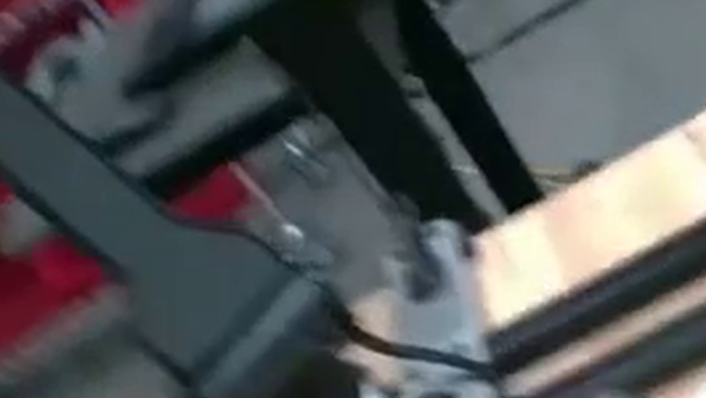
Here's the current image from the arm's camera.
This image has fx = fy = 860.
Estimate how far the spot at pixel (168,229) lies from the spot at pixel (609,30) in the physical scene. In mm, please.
Around 2304 mm
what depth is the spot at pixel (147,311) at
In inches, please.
Around 15 in
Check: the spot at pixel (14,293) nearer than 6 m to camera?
Yes
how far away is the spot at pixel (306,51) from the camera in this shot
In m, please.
Around 0.82 m
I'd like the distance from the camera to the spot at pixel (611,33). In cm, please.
Around 247 cm
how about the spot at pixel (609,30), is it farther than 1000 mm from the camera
Yes
